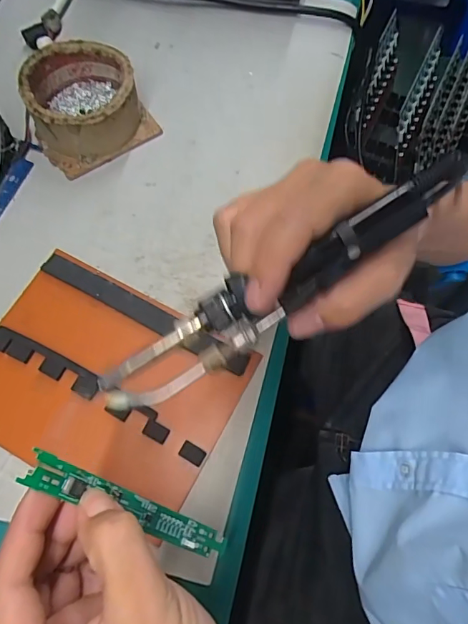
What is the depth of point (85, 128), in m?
0.340
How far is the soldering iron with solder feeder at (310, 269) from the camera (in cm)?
22.5
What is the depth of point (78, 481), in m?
0.216
